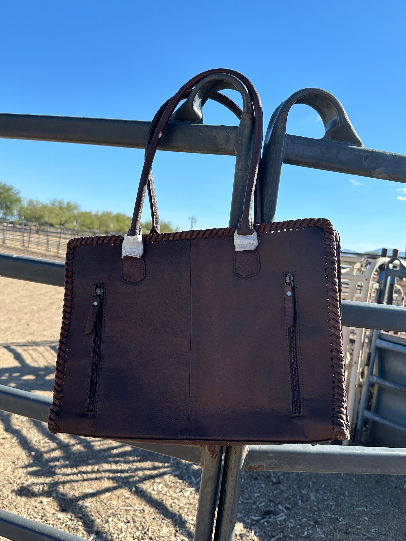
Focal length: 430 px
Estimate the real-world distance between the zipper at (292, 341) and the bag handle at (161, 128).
About 13.6 inches

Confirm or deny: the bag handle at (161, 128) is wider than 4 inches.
Yep

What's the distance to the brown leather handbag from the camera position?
About 22.4 inches

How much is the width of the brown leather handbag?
About 15.2 inches

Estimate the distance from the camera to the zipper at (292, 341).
About 21.5 inches

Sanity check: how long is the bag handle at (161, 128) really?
About 10.6 inches

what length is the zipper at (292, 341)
About 7.0 inches

